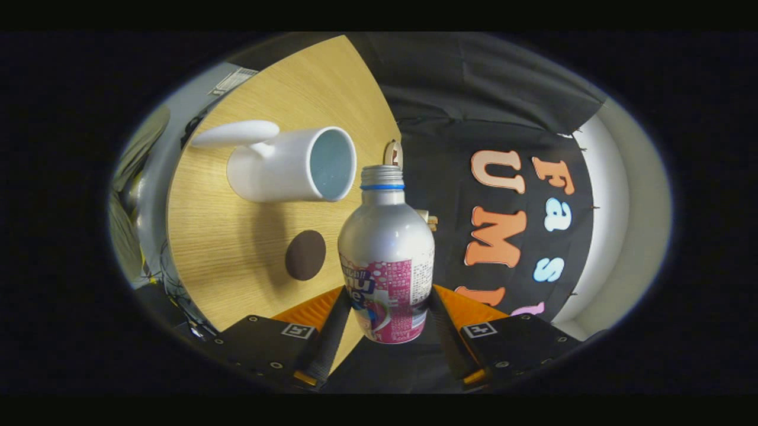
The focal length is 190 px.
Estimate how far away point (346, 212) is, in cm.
40.2
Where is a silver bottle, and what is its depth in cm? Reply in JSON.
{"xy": [386, 248], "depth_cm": 10.7}
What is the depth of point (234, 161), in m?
0.12
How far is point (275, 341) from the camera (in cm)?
5.4
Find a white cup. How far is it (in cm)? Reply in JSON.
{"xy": [293, 163], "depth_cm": 12.3}
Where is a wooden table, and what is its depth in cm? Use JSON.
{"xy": [237, 248], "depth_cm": 14.3}
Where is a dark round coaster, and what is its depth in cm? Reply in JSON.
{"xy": [305, 254], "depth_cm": 26.8}
